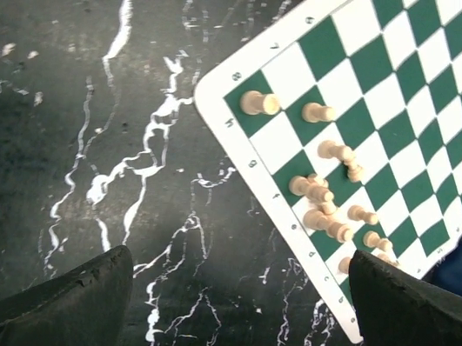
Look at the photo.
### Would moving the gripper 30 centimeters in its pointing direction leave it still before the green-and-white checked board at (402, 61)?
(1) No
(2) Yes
1

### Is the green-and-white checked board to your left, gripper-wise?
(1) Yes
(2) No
2

